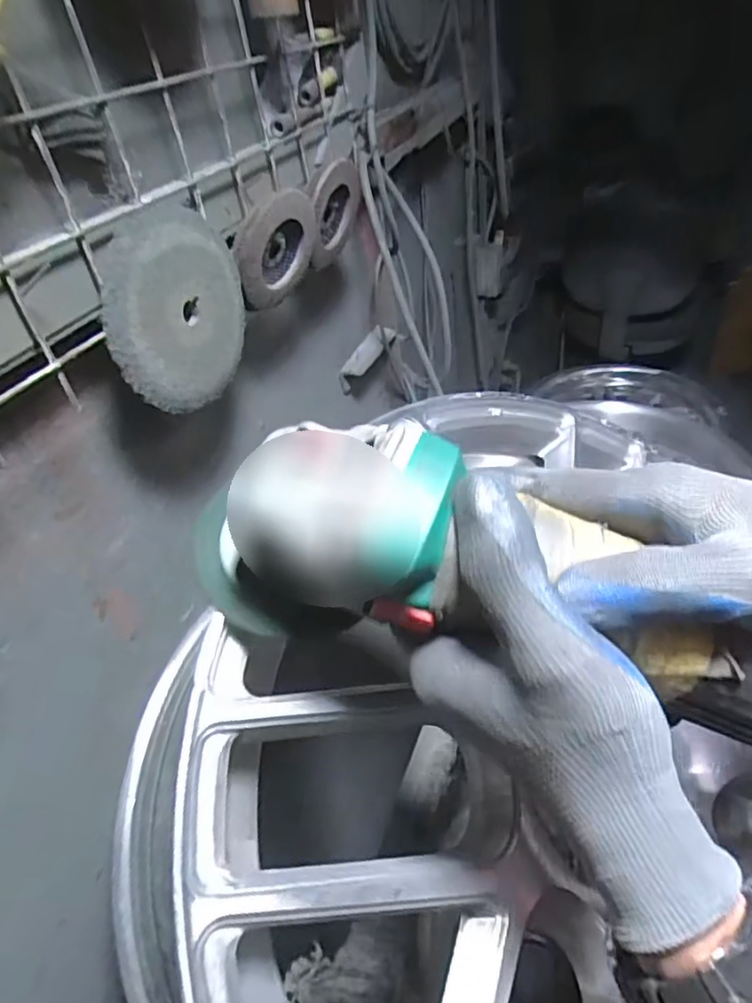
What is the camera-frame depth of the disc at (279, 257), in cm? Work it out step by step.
Edge pixels: (274, 191), (274, 307)
Physical size across the line of sight ≈ 9.2 cm
Size in pixels = 307 - 191 = 116 px
Focal length ≈ 610 px
Depth = focal length × physical size / size in pixels = 610 × 9.2 / 116 = 48.4 cm
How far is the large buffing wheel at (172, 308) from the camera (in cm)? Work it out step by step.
Edge pixels: (172, 202), (172, 414)
Physical size across the line of sight ≈ 14.2 cm
Size in pixels = 414 - 202 = 212 px
Depth = focal length × physical size / size in pixels = 610 × 14.2 / 212 = 40.9 cm
